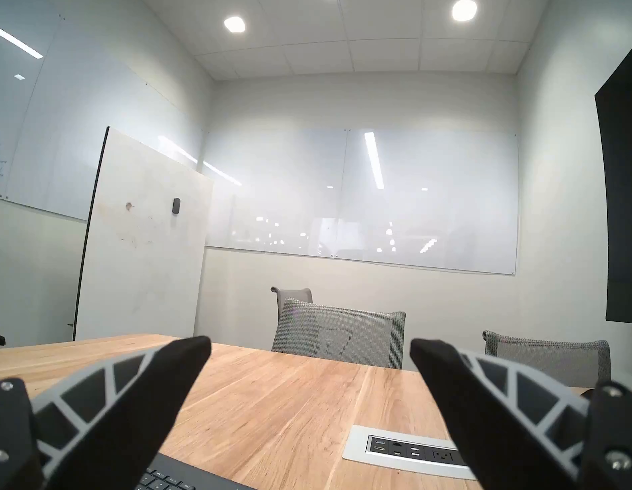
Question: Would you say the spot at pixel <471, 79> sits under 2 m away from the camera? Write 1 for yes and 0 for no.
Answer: 0

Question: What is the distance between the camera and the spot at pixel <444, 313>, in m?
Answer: 2.608

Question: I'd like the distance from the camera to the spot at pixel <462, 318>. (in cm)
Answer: 256.5

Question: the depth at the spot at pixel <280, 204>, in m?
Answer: 3.134

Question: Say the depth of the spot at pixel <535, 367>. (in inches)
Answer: 38.1

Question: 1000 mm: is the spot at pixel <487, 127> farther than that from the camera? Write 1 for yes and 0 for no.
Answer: 1

